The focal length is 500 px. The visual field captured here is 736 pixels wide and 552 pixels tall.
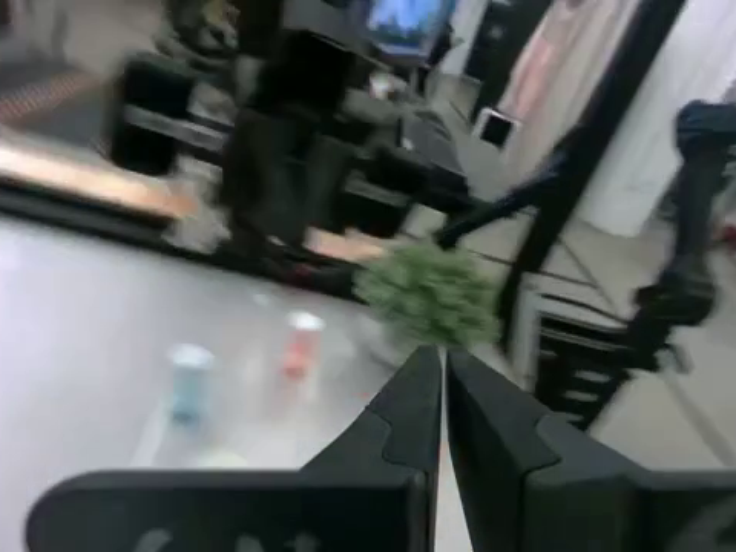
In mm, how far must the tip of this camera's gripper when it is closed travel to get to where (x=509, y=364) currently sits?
548

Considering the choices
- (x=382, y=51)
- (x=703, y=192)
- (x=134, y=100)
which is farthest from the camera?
(x=382, y=51)

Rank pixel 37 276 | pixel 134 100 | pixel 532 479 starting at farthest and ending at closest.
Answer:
pixel 37 276 > pixel 134 100 > pixel 532 479

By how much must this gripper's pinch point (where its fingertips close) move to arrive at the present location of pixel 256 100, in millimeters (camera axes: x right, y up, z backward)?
(-78, 117, -171)

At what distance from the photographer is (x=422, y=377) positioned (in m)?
0.086

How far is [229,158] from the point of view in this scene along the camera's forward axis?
0.906 ft

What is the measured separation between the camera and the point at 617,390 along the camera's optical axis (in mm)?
729

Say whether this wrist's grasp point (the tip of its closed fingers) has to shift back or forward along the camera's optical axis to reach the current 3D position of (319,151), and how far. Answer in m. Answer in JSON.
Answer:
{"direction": "forward", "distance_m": 0.175}

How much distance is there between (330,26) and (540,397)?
633 mm

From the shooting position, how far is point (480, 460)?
7.5 cm

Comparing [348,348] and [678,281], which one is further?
[678,281]

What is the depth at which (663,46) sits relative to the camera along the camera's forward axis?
0.497 metres

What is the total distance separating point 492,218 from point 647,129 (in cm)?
386.4

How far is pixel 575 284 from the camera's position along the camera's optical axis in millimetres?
3053

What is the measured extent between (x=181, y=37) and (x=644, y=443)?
80.63 inches

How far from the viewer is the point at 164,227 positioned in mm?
647

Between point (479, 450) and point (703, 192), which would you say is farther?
point (703, 192)

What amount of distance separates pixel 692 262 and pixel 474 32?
391.5cm

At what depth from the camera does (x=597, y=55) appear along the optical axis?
347.0 centimetres

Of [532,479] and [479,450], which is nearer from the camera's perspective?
[532,479]

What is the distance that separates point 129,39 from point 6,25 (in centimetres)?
84.7

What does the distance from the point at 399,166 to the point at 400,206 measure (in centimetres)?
2.7

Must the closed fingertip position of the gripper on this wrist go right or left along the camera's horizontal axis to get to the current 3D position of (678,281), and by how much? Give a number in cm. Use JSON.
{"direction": "right", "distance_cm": 41.6}

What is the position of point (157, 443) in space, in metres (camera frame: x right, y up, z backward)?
(-0.164, -0.131, -0.395)

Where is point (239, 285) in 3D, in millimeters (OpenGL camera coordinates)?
(-151, -12, -603)

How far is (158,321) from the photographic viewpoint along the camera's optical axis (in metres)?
0.514

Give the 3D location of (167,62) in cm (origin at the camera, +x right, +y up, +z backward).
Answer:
(-10.2, 10.9, -26.0)
